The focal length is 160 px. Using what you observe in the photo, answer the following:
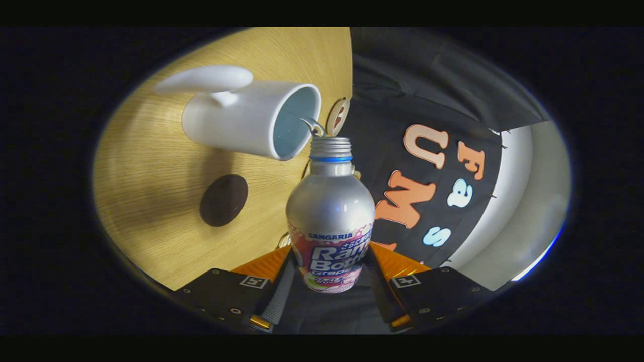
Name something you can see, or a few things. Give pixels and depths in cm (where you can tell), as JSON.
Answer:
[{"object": "wooden table", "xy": [151, 171]}, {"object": "silver bottle", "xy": [330, 210], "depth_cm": 9.2}, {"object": "small round wooden disc", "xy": [337, 116]}, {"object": "dark round coaster", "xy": [223, 200]}, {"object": "white cup", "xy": [251, 117]}]

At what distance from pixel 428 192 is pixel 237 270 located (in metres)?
0.930

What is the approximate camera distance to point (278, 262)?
10.3cm

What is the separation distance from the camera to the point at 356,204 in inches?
3.82

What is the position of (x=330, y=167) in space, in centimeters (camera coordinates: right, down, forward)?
(0.2, -1.2, 9.9)

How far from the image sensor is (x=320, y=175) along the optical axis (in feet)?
0.335

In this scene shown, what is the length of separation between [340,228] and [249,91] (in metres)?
0.119

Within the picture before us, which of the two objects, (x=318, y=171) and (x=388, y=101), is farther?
(x=388, y=101)

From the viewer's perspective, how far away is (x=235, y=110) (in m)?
0.084

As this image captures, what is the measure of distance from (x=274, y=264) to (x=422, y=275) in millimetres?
98

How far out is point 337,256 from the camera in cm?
10.3

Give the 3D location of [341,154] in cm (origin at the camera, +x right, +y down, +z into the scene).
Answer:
(0.9, -2.1, 9.7)

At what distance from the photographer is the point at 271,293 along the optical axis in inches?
2.32

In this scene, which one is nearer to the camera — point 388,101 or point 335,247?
point 335,247

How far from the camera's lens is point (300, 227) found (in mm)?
99

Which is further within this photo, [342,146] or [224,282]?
[342,146]

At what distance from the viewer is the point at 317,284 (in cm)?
12.2

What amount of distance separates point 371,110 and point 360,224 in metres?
0.814
